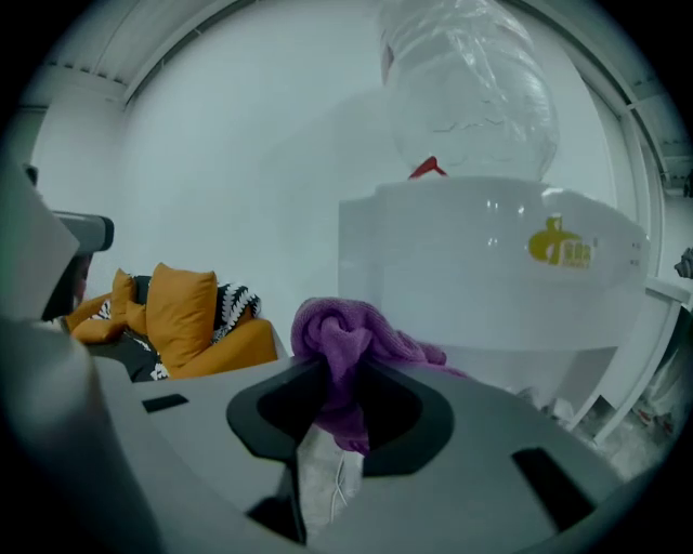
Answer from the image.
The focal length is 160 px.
The spot at pixel x=366, y=255 — depth (centimetres)? Just the number.
41.3
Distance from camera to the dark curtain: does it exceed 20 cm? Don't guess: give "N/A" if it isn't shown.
N/A
How far away does the spot at pixel x=391, y=154 sit from the point where this was shot (centimetres)? Just the number.
37.0
Any purple cloth in view?
yep
